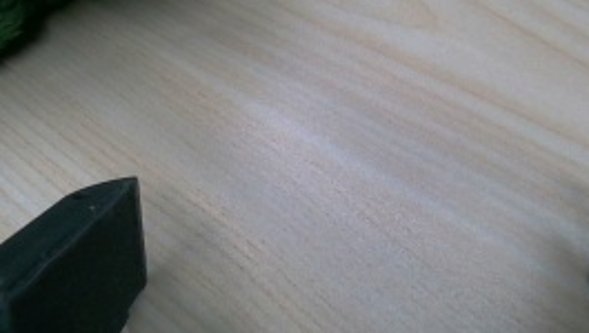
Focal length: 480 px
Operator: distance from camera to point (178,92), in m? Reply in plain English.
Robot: Point (178,92) is at a depth of 0.123 meters.
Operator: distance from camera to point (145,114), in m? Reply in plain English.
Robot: Point (145,114) is at a depth of 0.121 meters.
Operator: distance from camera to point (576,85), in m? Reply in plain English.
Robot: Point (576,85) is at a depth of 0.118 meters.
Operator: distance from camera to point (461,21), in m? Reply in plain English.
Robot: Point (461,21) is at a depth of 0.129 meters.
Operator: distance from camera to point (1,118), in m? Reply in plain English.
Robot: Point (1,118) is at a depth of 0.122 meters.
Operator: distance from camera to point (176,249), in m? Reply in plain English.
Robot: Point (176,249) is at a depth of 0.105 meters.
